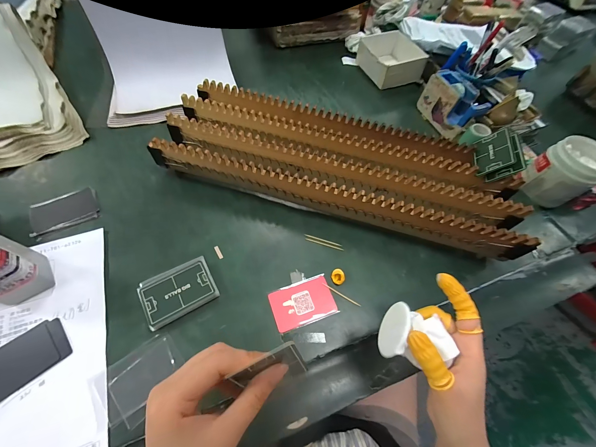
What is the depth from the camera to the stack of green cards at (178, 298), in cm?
33.6
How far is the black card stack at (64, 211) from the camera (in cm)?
39.8
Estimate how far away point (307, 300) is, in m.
0.347
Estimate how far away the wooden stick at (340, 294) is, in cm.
35.9
